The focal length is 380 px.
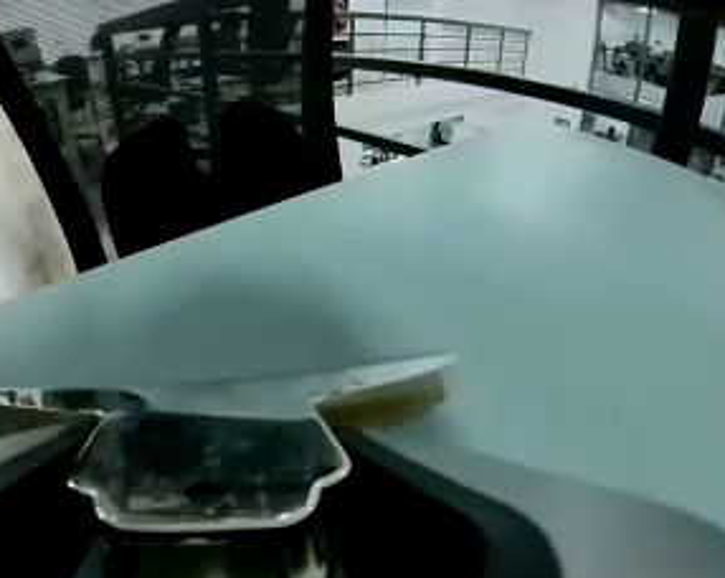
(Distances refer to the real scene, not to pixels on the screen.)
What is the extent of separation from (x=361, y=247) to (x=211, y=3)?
17.36 inches

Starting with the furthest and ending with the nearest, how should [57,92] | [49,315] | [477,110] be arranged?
[477,110] → [57,92] → [49,315]

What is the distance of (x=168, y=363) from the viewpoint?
0.423 feet

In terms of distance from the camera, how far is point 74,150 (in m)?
0.326

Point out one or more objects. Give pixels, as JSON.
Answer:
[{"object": "block", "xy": [206, 485]}]

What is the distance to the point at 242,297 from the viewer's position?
6.54 inches

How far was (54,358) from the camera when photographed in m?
0.117

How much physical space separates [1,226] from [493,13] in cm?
642.9

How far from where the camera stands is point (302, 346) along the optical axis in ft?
0.492

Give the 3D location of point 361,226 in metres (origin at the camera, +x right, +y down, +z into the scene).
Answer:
(0.000, -0.037, 0.233)

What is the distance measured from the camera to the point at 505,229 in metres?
0.252

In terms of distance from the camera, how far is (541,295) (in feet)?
0.647

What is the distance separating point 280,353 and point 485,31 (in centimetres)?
618.2

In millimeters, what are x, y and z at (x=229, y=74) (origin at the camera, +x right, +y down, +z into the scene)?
(-164, -291, 445)

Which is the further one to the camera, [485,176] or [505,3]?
[505,3]

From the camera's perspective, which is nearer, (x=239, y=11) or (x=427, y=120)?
(x=239, y=11)

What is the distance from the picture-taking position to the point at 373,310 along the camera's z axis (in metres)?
0.173

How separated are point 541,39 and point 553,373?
686.3 cm
